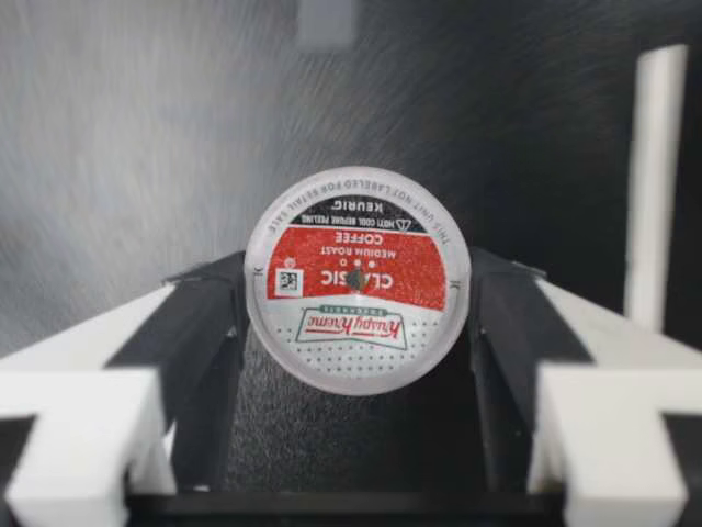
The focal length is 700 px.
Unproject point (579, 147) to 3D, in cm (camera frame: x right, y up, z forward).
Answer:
(7.2, 3.9, 21.8)

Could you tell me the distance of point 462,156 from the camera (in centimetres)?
22.2

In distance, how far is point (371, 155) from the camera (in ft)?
0.737

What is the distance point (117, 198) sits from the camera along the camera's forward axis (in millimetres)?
234

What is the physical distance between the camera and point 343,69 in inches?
8.80

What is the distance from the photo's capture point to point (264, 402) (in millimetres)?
232

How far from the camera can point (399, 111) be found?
223mm

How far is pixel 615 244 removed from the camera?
217mm

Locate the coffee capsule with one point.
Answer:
(358,279)

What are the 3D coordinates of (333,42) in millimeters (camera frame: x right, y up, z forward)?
(-4, 74, 223)

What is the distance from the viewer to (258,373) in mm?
232

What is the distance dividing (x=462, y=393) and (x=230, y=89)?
12.4cm

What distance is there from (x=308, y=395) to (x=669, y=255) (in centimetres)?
12.2

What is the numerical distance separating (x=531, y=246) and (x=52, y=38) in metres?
0.172

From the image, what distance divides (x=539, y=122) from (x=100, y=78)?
0.472 ft
